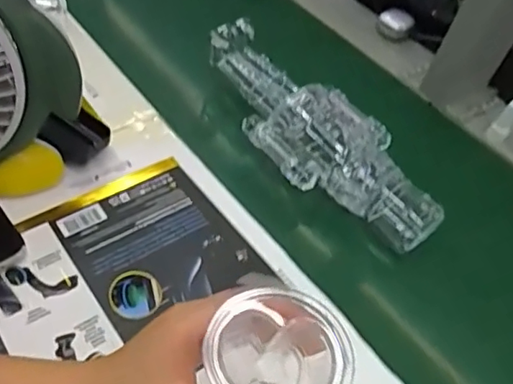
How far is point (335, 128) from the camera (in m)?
0.53
